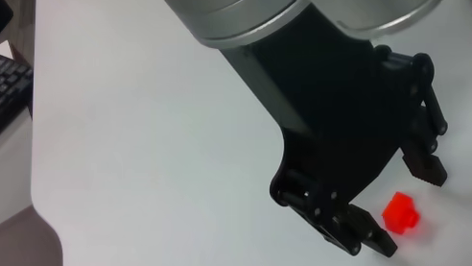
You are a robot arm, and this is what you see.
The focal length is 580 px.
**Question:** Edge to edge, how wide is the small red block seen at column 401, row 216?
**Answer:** 2 centimeters

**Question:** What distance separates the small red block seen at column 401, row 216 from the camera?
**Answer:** 29 centimeters

